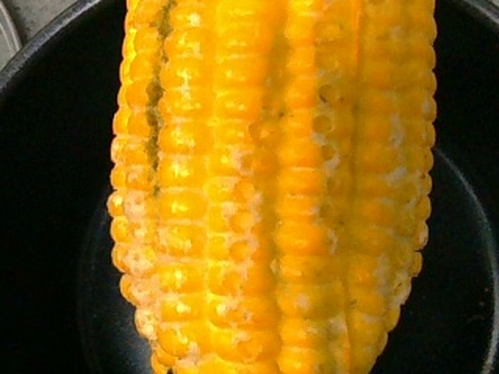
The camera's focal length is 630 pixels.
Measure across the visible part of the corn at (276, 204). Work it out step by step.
Actual span ≈ 4.6 cm
Edges: (108, 199), (429, 210)
Span in pixels = √((429 - 108)² + (210 - 199)²) = 321 px
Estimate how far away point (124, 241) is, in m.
0.090
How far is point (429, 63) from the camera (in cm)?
8.8
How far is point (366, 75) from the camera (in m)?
0.082
